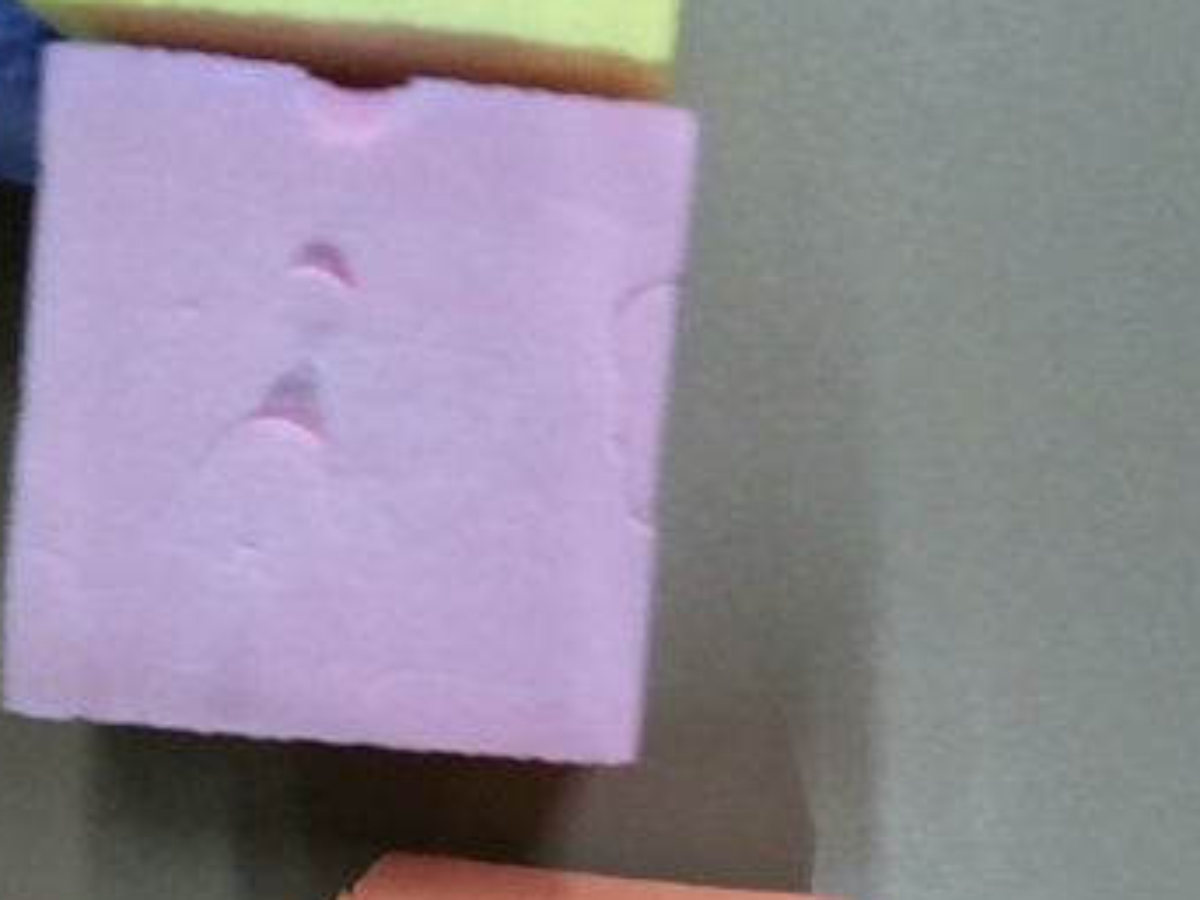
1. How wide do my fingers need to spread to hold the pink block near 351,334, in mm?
Approximately 58 mm.
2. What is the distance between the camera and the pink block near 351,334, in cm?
Roughly 12.5 cm.
